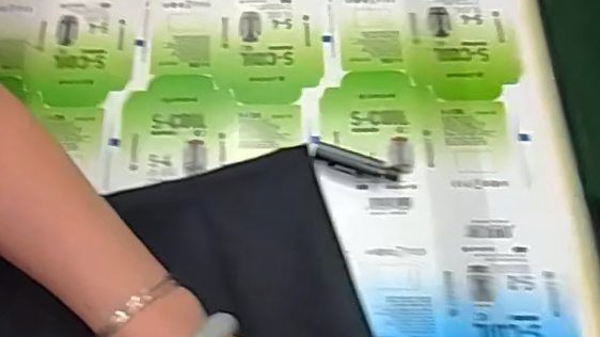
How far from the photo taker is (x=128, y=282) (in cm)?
33.7

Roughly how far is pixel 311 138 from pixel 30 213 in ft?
0.628

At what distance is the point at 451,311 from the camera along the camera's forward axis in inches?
16.06

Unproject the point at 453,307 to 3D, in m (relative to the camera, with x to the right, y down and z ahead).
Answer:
(0.089, 0.082, 0.409)

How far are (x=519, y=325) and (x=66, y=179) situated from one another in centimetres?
27.3

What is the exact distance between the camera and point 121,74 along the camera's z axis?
1.521ft

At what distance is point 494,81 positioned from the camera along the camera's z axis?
477 millimetres

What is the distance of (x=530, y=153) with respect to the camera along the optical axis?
1.506 ft

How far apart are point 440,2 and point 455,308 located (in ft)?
0.736

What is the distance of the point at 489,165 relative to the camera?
0.450 m

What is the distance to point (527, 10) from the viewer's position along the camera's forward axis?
0.510 m

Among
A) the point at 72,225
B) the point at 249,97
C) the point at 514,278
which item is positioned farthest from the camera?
the point at 249,97

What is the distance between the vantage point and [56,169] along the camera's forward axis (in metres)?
0.350

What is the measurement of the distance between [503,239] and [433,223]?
0.137 feet

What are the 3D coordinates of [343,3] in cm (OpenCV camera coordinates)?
(3.1, -12.1, 49.6)

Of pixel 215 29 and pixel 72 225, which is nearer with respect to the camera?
pixel 72 225

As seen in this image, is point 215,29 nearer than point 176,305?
No

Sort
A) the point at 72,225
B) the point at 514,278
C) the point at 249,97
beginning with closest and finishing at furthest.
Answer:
the point at 72,225 < the point at 514,278 < the point at 249,97

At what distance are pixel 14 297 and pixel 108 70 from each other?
0.174 m

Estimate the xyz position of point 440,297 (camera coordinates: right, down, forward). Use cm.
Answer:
(8.2, 7.6, 41.1)

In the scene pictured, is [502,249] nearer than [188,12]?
Yes

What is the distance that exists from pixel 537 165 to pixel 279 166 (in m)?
0.169

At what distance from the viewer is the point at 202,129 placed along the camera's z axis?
1.472 ft
